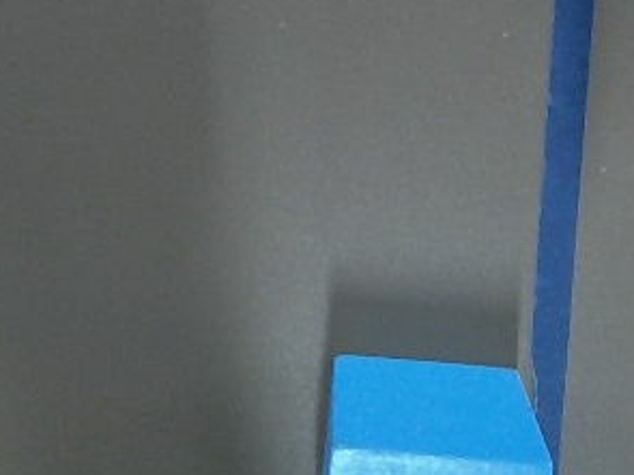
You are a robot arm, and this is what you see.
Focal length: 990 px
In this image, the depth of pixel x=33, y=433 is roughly 28.2 cm.
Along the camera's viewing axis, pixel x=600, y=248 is 26.3 cm out.
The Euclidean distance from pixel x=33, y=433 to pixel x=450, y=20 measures 16.0 cm.
